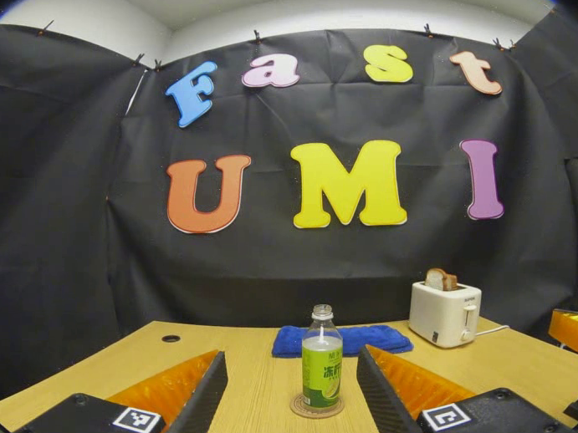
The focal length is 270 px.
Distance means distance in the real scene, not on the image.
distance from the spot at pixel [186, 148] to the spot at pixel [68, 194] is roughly 0.485 m
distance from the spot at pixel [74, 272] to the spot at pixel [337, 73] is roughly 1.237 m
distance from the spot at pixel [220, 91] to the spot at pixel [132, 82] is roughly 0.504 m
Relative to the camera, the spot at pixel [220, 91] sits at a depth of 0.935 m.
